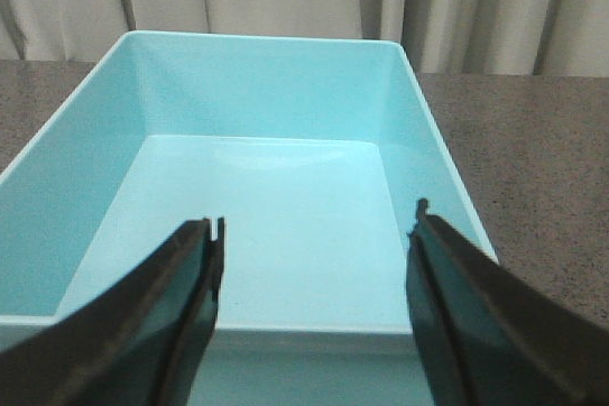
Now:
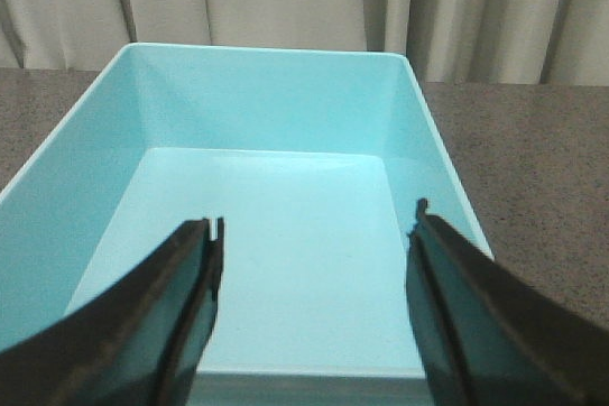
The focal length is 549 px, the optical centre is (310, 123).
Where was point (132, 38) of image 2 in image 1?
[132, 28]
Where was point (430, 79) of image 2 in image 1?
[425, 70]
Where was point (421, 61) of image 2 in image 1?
[416, 52]
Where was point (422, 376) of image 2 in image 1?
[413, 330]
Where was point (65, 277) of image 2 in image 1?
[69, 255]
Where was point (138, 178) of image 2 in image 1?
[138, 164]
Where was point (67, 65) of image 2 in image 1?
[68, 56]
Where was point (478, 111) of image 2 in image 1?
[472, 101]
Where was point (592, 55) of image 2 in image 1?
[584, 47]
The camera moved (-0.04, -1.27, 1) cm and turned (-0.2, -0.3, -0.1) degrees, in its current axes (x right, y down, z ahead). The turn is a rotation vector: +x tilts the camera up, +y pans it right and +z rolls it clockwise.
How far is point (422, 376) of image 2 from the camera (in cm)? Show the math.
Match in image 1: (413, 330)
Lens distortion: small
With the camera's turn undone = (413, 330) rotated by (0.2, 0.3, 0.1) degrees = (415, 328)
Shift in y = 328 − 376 = -48 px
Pixels from centre = 328 − 123 = 205 px
Depth = (focal length × move down − pixels from centre × move ahead) / shift = (549 × (-1.27) − 205 × 1) / (-48) = (-697.23 − 205) / (-48) = -902.23 / (-48) = 18.8 cm
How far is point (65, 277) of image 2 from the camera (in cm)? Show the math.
Match in image 1: (69, 255)
Lens distortion: small
With the camera's turn undone = (69, 255) rotated by (0.2, 0.3, 0.1) degrees = (72, 252)
Shift in y = 252 − 277 = -25 px
Pixels from centre = 252 − 123 = 129 px
Depth = (focal length × move down − pixels from centre × move ahead) / shift = (549 × (-1.27) − 129 × 1) / (-25) = (-697.23 − 129) / (-25) = -826.23 / (-25) = 33.0 cm
